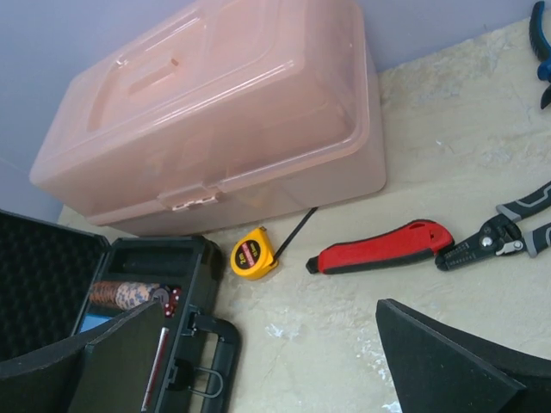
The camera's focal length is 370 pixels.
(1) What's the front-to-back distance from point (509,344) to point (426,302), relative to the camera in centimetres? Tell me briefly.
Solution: 4.9 cm, approximately.
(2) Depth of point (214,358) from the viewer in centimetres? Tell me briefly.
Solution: The depth is 43.0 cm.
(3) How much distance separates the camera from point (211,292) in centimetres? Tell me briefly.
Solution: Roughly 48.3 cm from the viewpoint.
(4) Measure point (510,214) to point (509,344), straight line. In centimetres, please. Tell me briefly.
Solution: Estimated: 11.5 cm.
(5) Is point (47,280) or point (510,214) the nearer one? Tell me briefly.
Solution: point (510,214)
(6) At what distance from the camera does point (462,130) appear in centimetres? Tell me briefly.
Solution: 41.6 cm or so.
